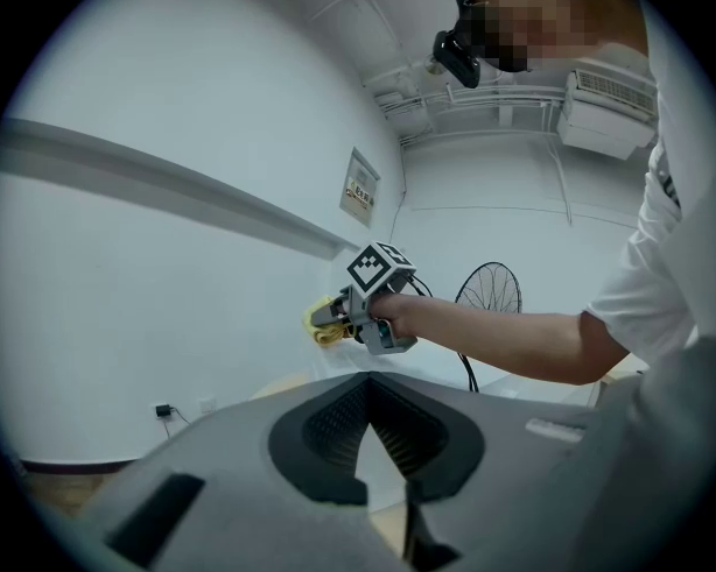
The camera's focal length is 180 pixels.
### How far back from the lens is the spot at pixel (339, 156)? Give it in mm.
1101 millimetres

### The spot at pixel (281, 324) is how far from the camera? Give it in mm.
1098 millimetres

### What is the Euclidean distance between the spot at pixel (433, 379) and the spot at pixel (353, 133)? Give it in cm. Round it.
167 centimetres

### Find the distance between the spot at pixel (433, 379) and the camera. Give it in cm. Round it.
26 centimetres

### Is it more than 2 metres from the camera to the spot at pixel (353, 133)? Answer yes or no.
no

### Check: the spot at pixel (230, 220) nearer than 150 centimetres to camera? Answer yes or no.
yes

